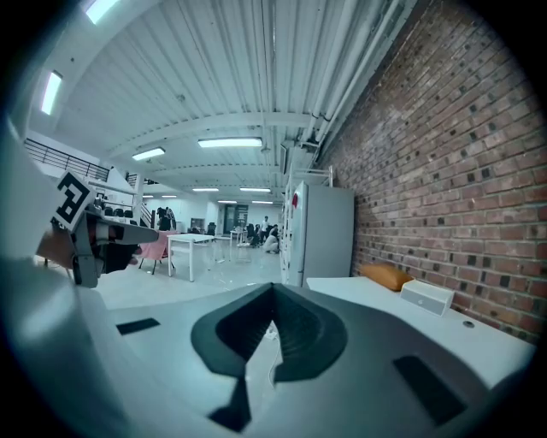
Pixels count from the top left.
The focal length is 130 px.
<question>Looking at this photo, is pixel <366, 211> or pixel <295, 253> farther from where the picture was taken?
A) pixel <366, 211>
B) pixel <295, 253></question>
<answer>B) pixel <295, 253></answer>
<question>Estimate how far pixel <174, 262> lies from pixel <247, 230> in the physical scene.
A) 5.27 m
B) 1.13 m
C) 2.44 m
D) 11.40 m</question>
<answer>C) 2.44 m</answer>
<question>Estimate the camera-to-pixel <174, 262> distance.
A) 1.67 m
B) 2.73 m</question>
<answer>B) 2.73 m</answer>
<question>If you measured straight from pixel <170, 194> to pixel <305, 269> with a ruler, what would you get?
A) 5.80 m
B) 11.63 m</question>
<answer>A) 5.80 m</answer>
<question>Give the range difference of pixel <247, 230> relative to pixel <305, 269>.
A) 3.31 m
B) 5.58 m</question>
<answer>A) 3.31 m</answer>
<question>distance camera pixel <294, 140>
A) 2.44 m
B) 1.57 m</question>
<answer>A) 2.44 m</answer>
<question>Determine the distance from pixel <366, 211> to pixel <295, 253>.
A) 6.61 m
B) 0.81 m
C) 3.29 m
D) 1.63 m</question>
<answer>B) 0.81 m</answer>
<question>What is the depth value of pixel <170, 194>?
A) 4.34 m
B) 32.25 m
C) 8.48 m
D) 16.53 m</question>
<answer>A) 4.34 m</answer>
